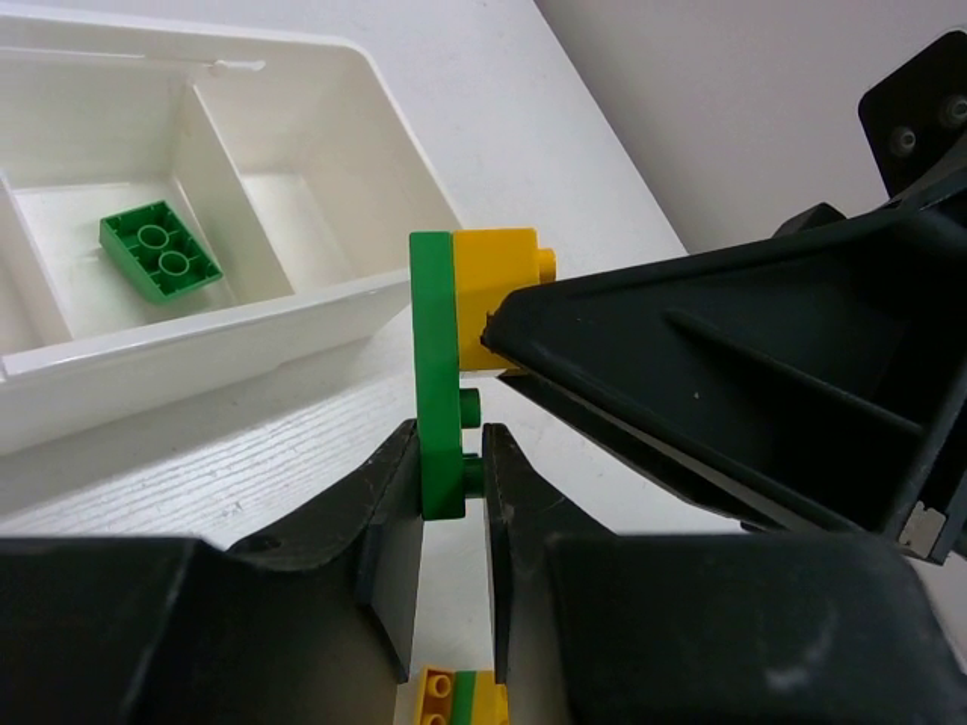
The estimated distance from the yellow brick at <499, 263> to the white tray at <274, 139> is 26.9 centimetres.
The width of the green brick at <145, 240> is 4.6 centimetres.
